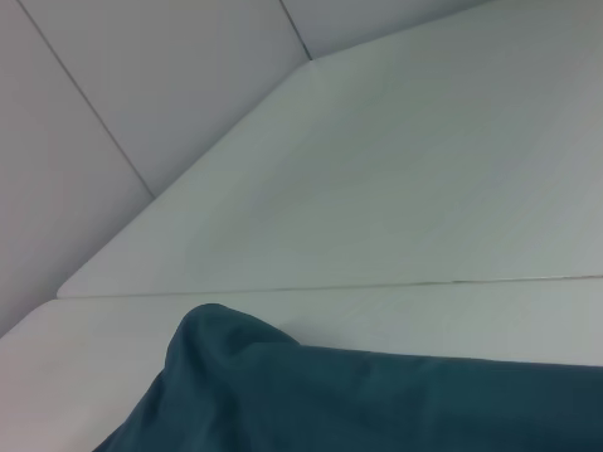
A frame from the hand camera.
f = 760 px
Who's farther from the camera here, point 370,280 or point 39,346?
point 39,346
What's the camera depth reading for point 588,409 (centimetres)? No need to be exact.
~33 centimeters
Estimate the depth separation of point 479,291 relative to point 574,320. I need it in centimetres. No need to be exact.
~7 centimeters
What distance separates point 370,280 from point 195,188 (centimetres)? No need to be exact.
~47 centimeters
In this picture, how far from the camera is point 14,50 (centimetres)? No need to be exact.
~95 centimeters
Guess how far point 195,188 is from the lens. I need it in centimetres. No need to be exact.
~100 centimeters
